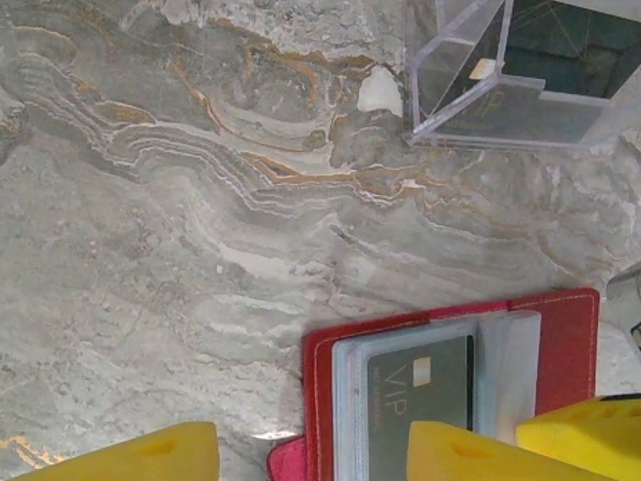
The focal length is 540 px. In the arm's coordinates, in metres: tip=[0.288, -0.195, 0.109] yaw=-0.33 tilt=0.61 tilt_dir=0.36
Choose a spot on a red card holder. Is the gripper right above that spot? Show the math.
Red card holder: at (300, 462)
Where the gripper would land: (173, 337)
Error right in the picture ≈ 0.047 m
Error up in the picture ≈ -0.053 m
Picture right, in the arm's axes = (cos(yaw), sin(yaw)) = (cos(-0.33), sin(-0.33)) = (0.946, -0.324)
Picture up, in the arm's axes = (-sin(yaw), cos(yaw)) = (0.324, 0.946)
Move = error right · picture right + error up · picture up = 0.047 · (0.946, -0.324) + (-0.053) · (0.324, 0.946) = (0.027, -0.065) m
Target = tip + move = (0.288, -0.195) + (0.027, -0.065) = (0.315, -0.260) m
Distance to move = √(0.027² + (-0.065)²) = 0.070 m
Lined up (within 0.02 m)? 0.070 ≥ 0.02, so no
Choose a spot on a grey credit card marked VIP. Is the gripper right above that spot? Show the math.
Grey credit card marked VIP: at (423, 382)
Where the gripper would land: (173, 337)
Error right in the picture ≈ 0.096 m
Error up in the picture ≈ -0.027 m
Picture right, in the arm's axes = (cos(yaw), sin(yaw)) = (cos(-0.33), sin(-0.33)) = (0.946, -0.324)
Picture up, in the arm's axes = (-sin(yaw), cos(yaw)) = (0.324, 0.946)
Move = error right · picture right + error up · picture up = 0.096 · (0.946, -0.324) + (-0.027) · (0.324, 0.946) = (0.082, -0.057) m
Target = tip + move = (0.288, -0.195) + (0.082, -0.057) = (0.370, -0.252) m
Distance to move = √(0.082² + (-0.057)²) = 0.100 m
Lined up (within 0.02 m)? 0.100 ≥ 0.02, so no
